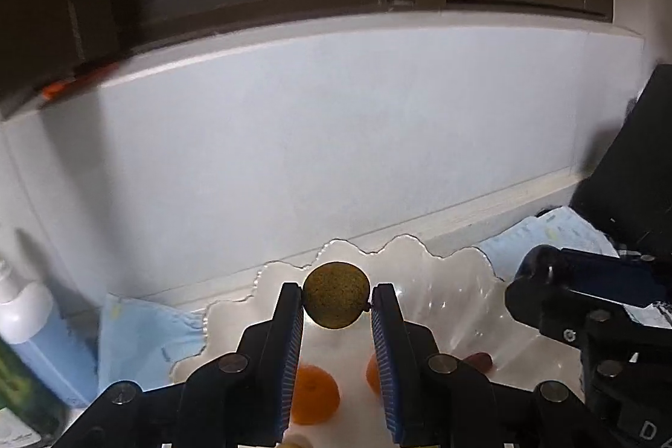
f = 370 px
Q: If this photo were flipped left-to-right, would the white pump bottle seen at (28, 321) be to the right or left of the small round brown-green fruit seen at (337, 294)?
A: Right.
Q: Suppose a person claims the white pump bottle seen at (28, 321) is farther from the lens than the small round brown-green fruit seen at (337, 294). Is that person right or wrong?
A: Right.
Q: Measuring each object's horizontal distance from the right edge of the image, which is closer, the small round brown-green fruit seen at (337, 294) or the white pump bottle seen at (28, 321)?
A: The small round brown-green fruit.
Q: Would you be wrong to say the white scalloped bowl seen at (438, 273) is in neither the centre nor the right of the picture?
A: Yes.
